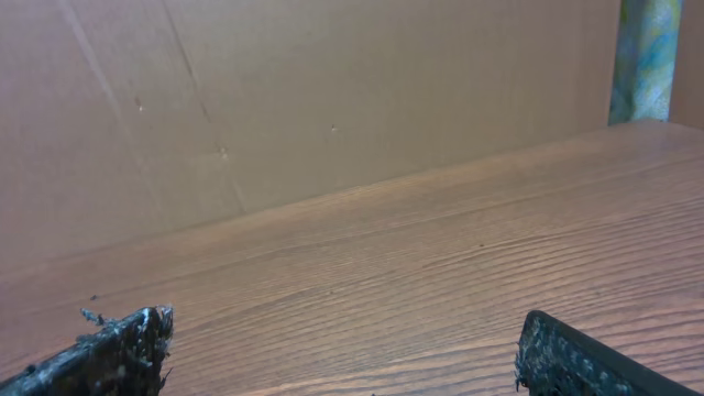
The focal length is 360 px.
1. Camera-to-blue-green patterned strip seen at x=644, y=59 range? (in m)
0.583
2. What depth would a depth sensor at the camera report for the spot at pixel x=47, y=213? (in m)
0.636
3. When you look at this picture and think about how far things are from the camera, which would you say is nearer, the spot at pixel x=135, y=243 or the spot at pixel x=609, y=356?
spot at pixel x=609, y=356
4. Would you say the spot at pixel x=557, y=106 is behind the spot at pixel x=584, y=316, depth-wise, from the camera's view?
yes
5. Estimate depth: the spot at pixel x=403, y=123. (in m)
0.605
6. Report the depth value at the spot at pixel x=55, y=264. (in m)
0.657
